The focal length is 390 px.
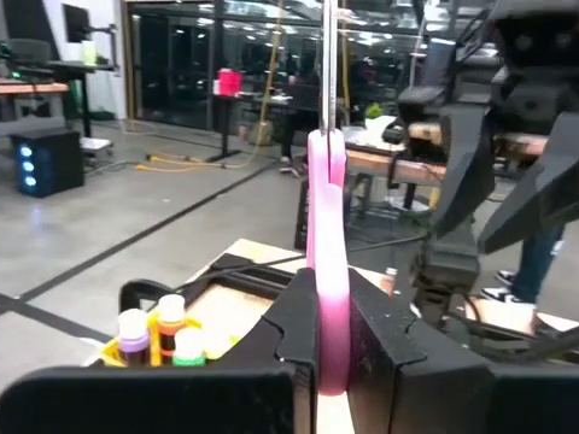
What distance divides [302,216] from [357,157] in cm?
95.7

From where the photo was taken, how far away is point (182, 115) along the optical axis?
5.646 metres

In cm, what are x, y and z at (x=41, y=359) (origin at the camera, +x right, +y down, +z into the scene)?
(-101.7, 58.7, 159.4)

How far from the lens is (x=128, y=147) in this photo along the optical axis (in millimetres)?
4852

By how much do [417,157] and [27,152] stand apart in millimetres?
3530

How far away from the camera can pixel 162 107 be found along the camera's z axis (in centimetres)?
570.0

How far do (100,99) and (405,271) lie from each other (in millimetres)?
5574

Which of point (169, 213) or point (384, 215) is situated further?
point (169, 213)

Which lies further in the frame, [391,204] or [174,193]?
[174,193]

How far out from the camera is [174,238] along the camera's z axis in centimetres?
277.0

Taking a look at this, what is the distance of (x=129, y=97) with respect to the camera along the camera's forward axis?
5618 mm

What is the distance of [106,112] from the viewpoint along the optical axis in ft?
17.793

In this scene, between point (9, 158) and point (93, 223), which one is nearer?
point (93, 223)

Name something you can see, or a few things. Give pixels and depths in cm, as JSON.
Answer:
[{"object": "thin metal blade", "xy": [328, 72], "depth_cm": 9.9}]

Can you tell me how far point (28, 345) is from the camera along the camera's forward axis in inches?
65.68

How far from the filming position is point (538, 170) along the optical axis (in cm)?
18.8

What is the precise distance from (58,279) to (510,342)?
88.99 inches

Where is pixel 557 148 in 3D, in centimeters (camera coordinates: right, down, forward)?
(13.0, -3.3, 18.6)
